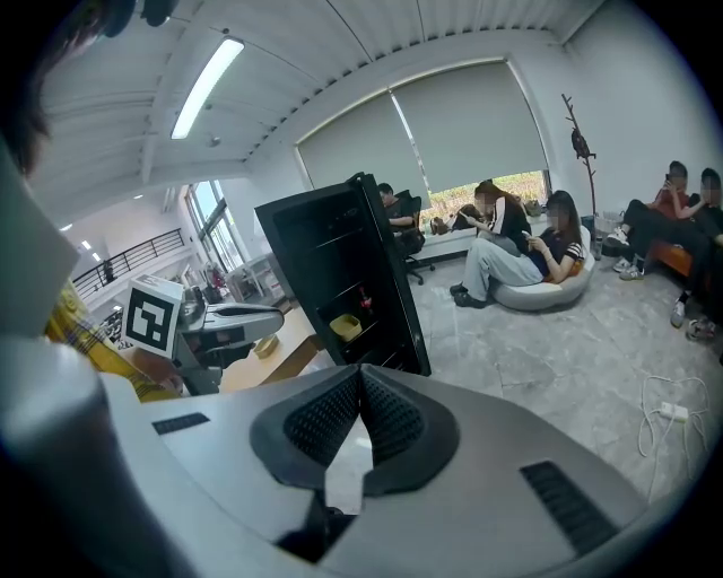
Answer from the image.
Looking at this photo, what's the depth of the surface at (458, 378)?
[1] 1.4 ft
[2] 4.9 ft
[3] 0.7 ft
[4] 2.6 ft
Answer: 4
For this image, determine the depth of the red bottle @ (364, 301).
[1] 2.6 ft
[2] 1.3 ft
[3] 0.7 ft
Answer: 1
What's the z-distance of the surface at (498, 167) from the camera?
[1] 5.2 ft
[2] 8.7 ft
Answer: 1
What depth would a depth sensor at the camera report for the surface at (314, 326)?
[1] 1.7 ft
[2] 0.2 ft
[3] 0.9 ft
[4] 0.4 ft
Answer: 1
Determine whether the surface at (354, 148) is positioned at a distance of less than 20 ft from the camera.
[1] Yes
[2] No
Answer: 1
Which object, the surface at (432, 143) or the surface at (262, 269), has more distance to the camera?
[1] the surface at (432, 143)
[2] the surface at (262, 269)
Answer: 2
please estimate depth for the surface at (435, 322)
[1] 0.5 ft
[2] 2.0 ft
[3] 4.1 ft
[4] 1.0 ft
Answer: 3
